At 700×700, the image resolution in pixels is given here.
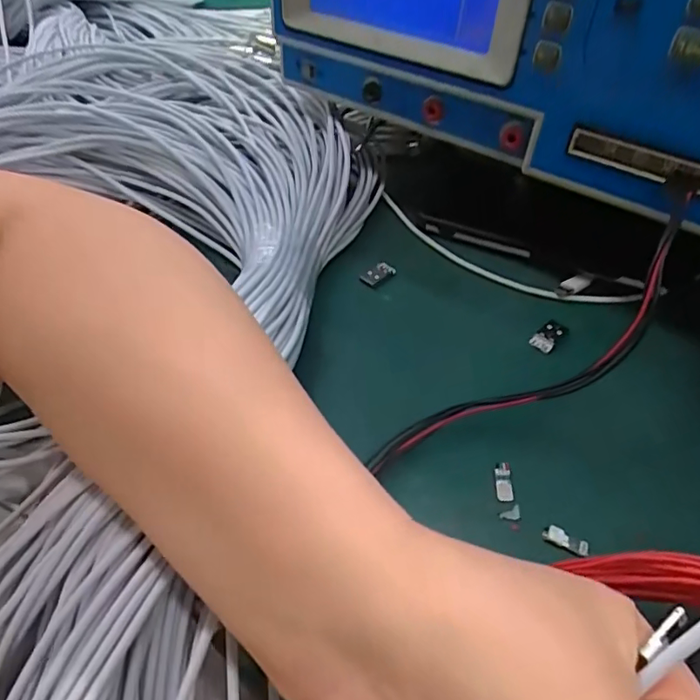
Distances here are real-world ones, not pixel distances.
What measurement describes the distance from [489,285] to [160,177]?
21.5 centimetres

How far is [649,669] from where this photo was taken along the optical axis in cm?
12.8

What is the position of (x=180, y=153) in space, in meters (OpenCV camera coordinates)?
(-0.104, -0.121, 0.332)

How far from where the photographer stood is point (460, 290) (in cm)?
31.9

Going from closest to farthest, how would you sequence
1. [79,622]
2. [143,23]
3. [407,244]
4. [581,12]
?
[79,622] → [581,12] → [407,244] → [143,23]

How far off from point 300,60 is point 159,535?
0.30 m

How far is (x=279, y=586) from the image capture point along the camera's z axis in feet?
0.41

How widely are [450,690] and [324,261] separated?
0.833 feet

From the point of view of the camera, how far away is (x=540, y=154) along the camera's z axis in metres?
0.27

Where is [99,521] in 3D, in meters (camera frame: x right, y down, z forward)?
(-0.092, 0.063, 0.198)

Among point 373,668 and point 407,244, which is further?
point 407,244

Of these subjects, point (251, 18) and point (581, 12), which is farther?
point (251, 18)

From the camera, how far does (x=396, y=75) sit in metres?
0.30

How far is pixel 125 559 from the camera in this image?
7.39 inches

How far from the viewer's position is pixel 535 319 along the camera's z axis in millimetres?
295

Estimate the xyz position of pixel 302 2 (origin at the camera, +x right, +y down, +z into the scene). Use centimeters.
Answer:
(-2.9, -21.5, 33.3)

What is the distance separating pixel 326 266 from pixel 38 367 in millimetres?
188

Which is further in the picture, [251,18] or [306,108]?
[251,18]

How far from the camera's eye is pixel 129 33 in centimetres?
60.9

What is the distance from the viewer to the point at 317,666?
0.12m

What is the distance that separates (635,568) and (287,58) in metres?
0.34

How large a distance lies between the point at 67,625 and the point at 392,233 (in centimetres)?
27.3

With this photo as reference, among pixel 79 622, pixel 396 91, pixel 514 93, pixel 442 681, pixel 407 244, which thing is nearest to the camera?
pixel 442 681
